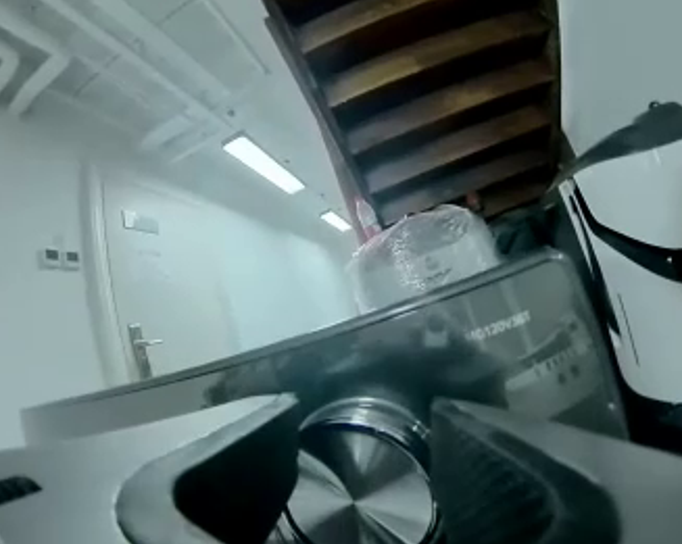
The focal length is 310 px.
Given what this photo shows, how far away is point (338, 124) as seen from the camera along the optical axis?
1.478 m

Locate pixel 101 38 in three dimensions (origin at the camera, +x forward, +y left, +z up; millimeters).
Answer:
(1016, 1102, 1022)

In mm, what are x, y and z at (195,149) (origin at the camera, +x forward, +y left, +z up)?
(2085, 1067, 876)

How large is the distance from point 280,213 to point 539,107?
122.76 inches

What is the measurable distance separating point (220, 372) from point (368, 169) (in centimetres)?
172.7

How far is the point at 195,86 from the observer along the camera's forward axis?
1.594 m

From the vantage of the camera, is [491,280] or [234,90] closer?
[491,280]

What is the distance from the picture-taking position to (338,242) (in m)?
5.313

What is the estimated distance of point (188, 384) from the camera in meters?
0.155

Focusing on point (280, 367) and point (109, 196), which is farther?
point (109, 196)

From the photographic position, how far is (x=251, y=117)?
2.342 meters

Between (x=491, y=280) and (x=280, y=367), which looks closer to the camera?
(x=491, y=280)

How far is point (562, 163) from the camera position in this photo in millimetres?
1618

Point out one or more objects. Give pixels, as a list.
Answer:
- round brushed-metal dial [363,501]
- white appliance [672,267]

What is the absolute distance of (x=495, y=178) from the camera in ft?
5.758

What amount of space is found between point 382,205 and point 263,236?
5.820 ft

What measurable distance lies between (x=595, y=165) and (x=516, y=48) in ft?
2.967

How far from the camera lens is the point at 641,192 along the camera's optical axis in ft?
2.126
